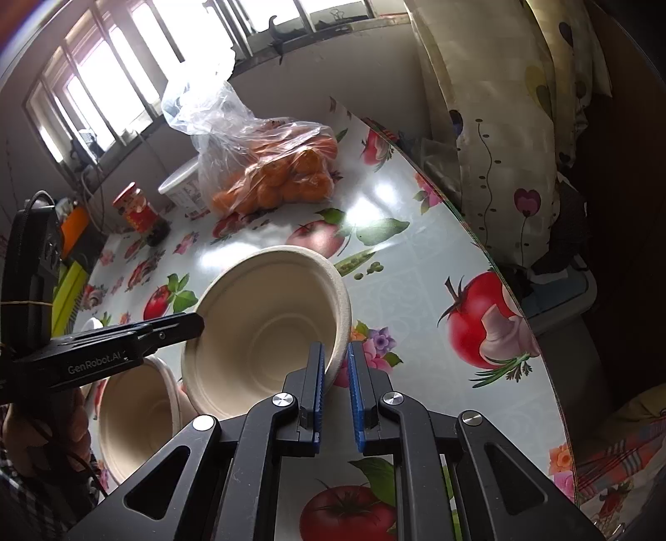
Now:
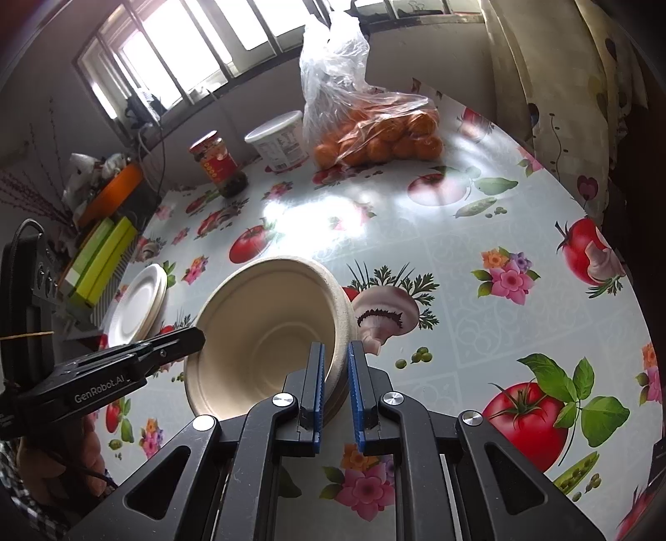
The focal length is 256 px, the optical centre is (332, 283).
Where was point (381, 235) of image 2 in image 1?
hidden
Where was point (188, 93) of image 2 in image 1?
[120, 134]
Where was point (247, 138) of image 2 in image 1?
[160, 189]
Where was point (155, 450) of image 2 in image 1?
[105, 485]
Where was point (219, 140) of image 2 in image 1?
[137, 191]
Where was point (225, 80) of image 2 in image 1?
[150, 120]
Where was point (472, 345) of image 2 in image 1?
hidden
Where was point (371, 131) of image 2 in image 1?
[254, 178]
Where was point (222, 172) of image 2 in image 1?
[142, 223]
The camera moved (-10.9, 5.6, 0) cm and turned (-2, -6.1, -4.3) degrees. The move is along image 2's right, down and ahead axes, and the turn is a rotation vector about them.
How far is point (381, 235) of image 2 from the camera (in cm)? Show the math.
In image 1: hidden, so can't triangulate
Estimated depth ≈ 25.0 cm
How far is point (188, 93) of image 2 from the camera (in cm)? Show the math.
In image 1: (120, 134)
Lens distortion: too large to triangulate
Estimated depth ≈ 47.5 cm
